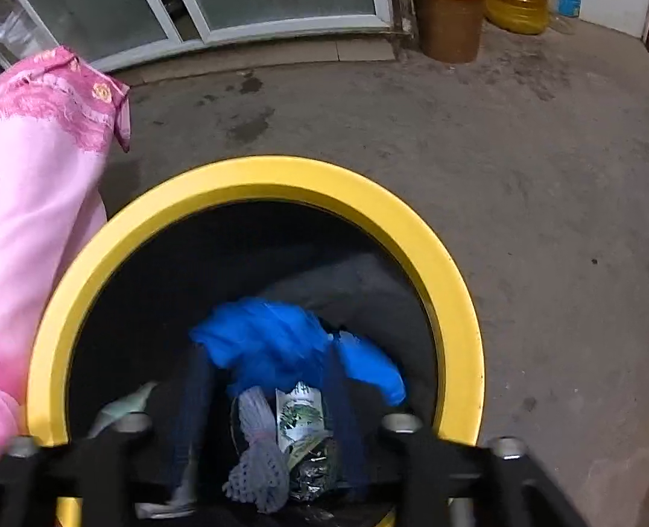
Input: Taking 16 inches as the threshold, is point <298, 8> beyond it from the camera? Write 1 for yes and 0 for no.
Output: 1
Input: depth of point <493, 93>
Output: About 90.5 centimeters.
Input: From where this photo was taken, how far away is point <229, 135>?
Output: About 98.7 centimeters.
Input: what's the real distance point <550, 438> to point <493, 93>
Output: About 87.6 centimeters.
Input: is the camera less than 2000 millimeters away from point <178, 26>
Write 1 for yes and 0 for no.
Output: 1
